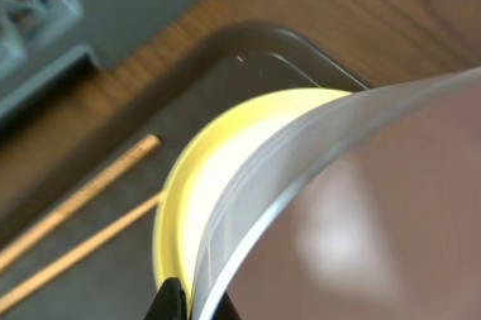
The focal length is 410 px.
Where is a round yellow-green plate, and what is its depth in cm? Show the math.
Position in the image: (225, 143)
Endpoints: (154, 268), (289, 90)
Apparent size = √((289 - 154)² + (268 - 90)²) = 223 px
True size ≈ 13.3 cm
Depth = focal length × true size / apparent size = 410 × 13.3 / 223 = 24.5 cm
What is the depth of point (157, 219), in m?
0.224
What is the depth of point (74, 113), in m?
0.272
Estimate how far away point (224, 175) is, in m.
0.245
